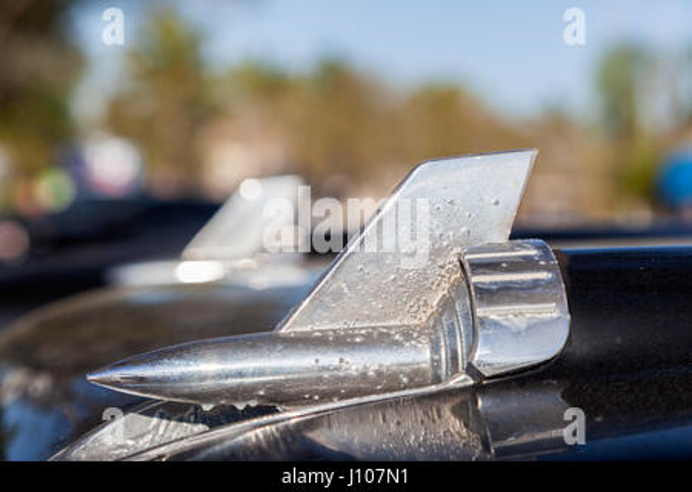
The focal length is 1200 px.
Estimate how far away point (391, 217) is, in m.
0.603
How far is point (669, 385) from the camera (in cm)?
58.2
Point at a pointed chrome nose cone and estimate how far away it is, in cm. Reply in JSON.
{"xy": [282, 366], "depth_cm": 57.8}
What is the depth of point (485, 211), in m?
0.611
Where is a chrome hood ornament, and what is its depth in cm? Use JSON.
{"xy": [392, 303], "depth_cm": 61.4}
